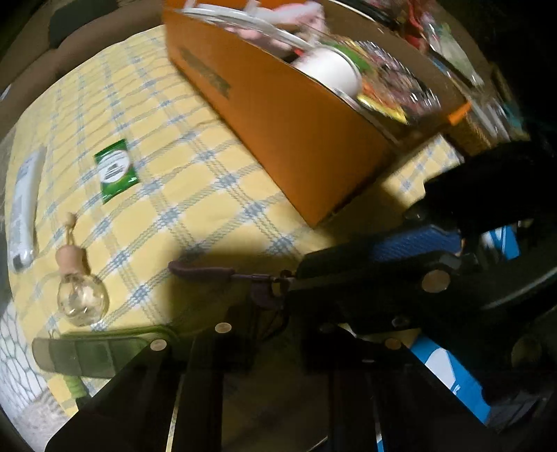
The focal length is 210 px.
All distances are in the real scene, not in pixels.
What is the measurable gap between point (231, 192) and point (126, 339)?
4.87 inches

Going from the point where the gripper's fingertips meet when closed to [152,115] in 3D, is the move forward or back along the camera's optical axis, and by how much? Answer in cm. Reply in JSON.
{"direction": "forward", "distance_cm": 2.3}

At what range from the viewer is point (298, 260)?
5.41 inches

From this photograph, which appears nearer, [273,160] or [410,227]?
[410,227]

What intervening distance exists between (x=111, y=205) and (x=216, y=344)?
0.423 ft

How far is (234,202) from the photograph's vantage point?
0.14 m

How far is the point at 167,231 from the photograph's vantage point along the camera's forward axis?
0.13 metres

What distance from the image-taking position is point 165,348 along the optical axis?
63mm

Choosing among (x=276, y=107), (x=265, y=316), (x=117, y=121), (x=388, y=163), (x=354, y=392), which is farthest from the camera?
(x=117, y=121)

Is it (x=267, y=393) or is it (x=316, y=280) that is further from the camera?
(x=267, y=393)

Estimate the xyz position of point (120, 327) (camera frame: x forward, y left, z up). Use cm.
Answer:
(10.3, 9.9, -6.2)

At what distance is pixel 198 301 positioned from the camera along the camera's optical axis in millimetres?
119

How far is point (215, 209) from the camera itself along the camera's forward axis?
0.14 m

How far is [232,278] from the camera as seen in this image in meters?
0.13

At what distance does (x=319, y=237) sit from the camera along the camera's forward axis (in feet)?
0.47

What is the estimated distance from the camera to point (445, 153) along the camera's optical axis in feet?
0.71

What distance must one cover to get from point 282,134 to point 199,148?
0.08m

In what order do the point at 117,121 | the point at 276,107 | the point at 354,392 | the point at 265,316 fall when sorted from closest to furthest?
1. the point at 354,392
2. the point at 276,107
3. the point at 265,316
4. the point at 117,121

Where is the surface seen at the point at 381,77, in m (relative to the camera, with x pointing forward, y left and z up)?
(0.150, -0.105, 0.151)

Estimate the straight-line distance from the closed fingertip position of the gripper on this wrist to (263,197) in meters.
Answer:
0.06

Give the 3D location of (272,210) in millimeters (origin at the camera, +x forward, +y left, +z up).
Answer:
(145, 1, 14)

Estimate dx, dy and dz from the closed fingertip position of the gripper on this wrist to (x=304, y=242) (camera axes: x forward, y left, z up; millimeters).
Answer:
(11, -21, 27)

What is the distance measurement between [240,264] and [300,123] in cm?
8.7

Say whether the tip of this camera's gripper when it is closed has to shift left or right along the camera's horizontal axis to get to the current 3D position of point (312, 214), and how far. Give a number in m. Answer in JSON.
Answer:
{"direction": "right", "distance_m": 0.024}

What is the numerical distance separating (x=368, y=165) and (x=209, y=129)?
136mm

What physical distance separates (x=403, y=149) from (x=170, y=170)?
146 mm

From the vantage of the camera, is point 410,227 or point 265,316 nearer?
point 410,227
